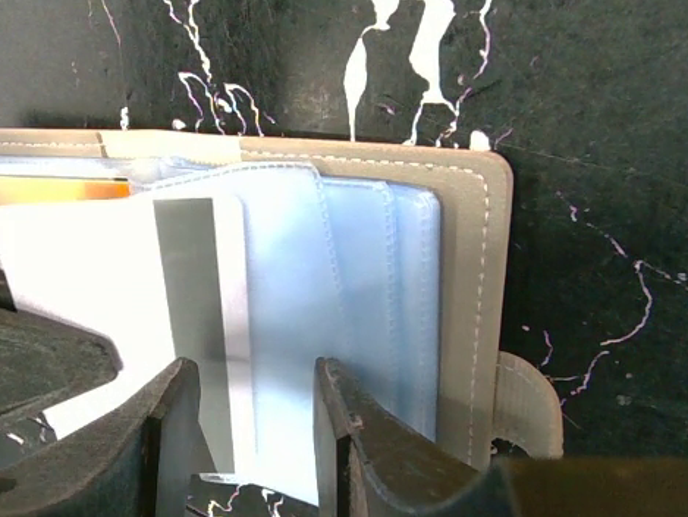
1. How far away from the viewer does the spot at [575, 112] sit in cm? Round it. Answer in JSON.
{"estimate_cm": 11}
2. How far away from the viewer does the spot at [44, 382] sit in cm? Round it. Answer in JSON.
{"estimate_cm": 14}
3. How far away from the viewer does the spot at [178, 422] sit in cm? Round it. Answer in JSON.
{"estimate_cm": 12}
